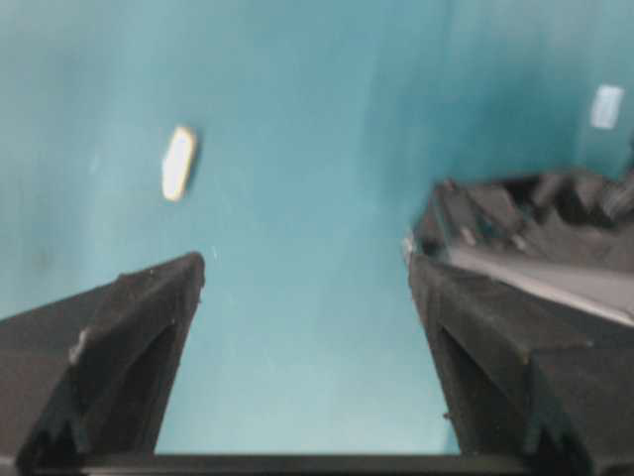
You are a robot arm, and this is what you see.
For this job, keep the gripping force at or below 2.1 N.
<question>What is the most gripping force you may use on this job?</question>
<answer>2.1 N</answer>
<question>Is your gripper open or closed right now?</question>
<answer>Open</answer>
<question>depth check: the spot at (50, 280) beyond the spot at (76, 364)? Return JSON.</question>
<answer>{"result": true}</answer>
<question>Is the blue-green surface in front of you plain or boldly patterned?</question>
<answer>Mostly plain, with faint blurry marks</answer>
<question>If I'm looking through this camera, how far away is the tiny whitish rod at (179, 162) (centimeters)? Return JSON.</question>
<answer>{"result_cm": 27.6}</answer>
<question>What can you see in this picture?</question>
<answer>Two dark gripper fingers reach over a blue-green surface with a small pale elongated piece on it, a dark crumpled-looking item at the right and a small whitish piece near the upper right.</answer>
